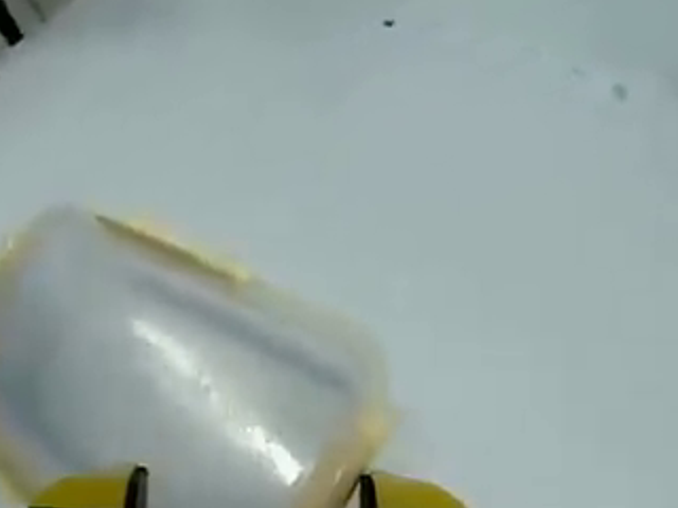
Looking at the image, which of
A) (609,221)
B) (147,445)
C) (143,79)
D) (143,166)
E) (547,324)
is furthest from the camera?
(143,79)

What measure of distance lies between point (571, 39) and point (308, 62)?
0.824ft

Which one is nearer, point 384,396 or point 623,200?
point 384,396

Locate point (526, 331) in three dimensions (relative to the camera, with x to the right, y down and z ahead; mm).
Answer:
(94, 36, 207)

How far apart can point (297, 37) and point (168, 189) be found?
0.612 feet

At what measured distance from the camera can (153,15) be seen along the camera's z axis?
421 mm

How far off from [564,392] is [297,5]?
1.289 feet

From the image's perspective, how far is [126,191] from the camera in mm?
271

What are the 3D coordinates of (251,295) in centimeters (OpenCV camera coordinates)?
(-4.3, 2.0, 21.9)

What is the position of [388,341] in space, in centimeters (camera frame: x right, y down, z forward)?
(2.4, 4.1, 20.9)

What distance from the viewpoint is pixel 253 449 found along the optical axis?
0.554 ft

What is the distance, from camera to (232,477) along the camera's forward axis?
0.162 m

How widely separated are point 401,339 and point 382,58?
8.95 inches

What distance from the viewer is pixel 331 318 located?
0.216 metres

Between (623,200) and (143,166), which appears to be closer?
(623,200)

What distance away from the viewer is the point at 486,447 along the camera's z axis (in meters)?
0.179

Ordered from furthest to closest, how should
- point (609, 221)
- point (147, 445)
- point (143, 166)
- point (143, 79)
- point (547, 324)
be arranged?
point (143, 79)
point (143, 166)
point (609, 221)
point (547, 324)
point (147, 445)

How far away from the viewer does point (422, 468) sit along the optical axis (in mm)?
176

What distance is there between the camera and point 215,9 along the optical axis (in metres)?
0.406

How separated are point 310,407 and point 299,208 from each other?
0.116 m

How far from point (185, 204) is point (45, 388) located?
5.40 inches

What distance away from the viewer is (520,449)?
177 millimetres
